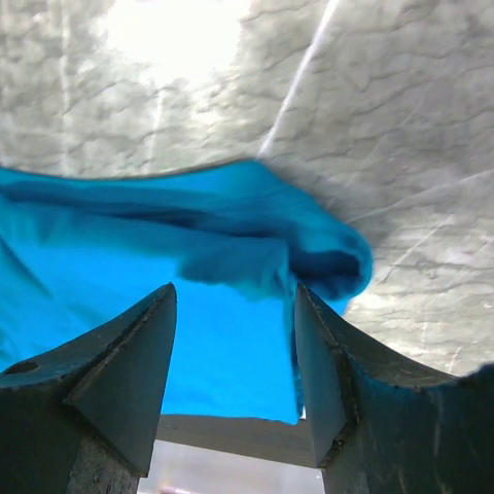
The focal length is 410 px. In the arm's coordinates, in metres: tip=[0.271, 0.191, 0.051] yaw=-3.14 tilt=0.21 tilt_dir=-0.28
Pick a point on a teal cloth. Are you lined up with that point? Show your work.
Teal cloth: pixel (37, 257)
Going straight down, the gripper lands at: (246, 249)
Gap right in the image ≈ -0.093 m
Gap up in the image ≈ -0.013 m
Image right, in the arm's axes = (cos(yaw), sin(yaw)) = (cos(-3.14), sin(-3.14)) = (-1.000, -0.002)
Image up, in the arm's axes = (-sin(yaw), cos(yaw)) = (0.002, -1.000)
Move = gap right * image right + gap up * image up = -0.093 * (-1.000, -0.002) + (-0.013) * (0.002, -1.000) = (0.093, 0.013) m
Target = tip + move = (0.271, 0.191) + (0.093, 0.013) = (0.364, 0.204) m
Distance to move = sqrt(0.093^2 + 0.013^2) = 0.094 m
Lined up (within 0.02 m)? 0.094 >= 0.02, so no
